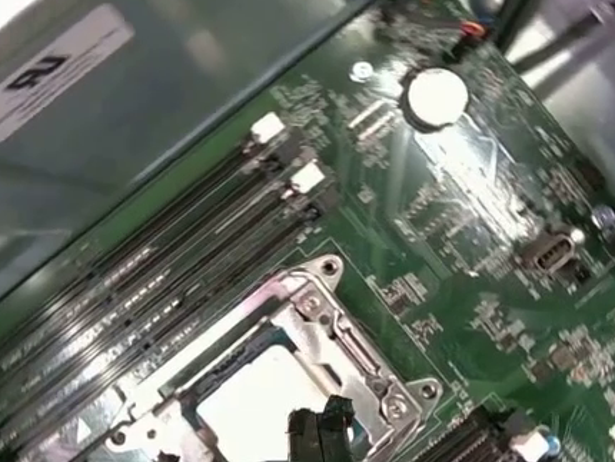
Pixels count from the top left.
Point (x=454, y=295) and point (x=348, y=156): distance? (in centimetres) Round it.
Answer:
roughly 6 cm
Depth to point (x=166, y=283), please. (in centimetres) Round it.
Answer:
roughly 20 cm
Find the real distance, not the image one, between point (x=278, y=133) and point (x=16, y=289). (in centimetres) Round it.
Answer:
roughly 11 cm
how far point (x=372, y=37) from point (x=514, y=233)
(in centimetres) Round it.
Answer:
roughly 9 cm
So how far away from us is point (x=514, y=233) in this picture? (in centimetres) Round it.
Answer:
roughly 21 cm
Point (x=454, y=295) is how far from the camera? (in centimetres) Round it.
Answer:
roughly 20 cm
